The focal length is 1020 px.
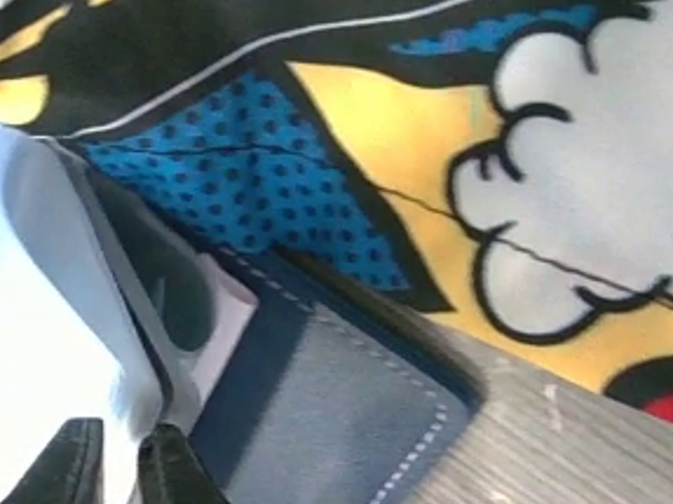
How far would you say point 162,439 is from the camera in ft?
0.42

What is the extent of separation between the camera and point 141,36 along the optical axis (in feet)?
0.46

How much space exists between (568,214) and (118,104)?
0.06 metres

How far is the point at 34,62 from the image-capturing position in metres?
0.14

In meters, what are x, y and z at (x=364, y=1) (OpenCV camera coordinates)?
(0.003, -0.030, 0.129)

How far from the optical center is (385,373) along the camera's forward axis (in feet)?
0.53

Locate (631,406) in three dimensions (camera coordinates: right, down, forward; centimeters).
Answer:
(3.8, 2.1, 14.2)

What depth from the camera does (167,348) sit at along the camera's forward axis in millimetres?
153

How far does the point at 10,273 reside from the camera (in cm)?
15.7

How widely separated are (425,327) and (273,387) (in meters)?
0.04

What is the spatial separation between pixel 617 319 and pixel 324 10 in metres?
0.05

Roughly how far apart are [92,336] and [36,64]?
40 millimetres

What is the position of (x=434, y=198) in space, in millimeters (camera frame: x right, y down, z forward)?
(12, -7, 139)

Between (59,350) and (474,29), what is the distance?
7.6cm

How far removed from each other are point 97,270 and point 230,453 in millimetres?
57

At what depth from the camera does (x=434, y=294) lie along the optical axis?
0.483 feet

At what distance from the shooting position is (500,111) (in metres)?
0.13

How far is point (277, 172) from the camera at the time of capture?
6.00 inches
